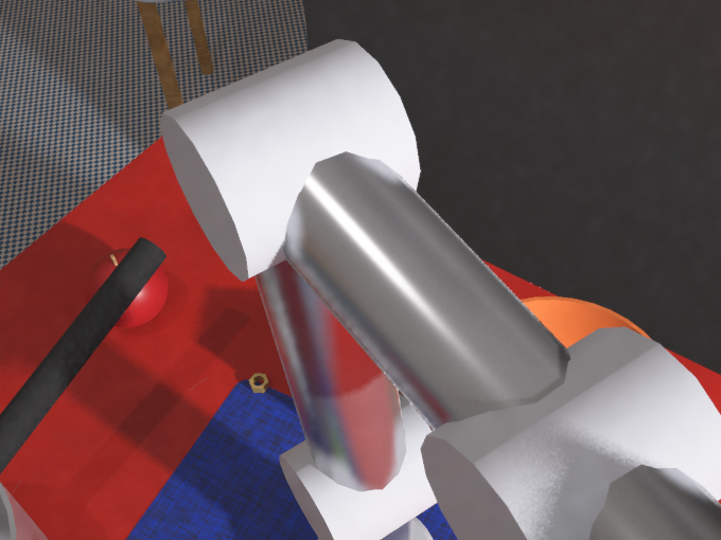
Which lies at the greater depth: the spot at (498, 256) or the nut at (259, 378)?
the spot at (498, 256)
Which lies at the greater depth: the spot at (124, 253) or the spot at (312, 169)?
the spot at (124, 253)
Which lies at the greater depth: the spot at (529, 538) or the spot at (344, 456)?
the spot at (344, 456)
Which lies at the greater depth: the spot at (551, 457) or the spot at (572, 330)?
the spot at (572, 330)
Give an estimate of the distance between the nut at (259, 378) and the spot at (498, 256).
18.5 inches
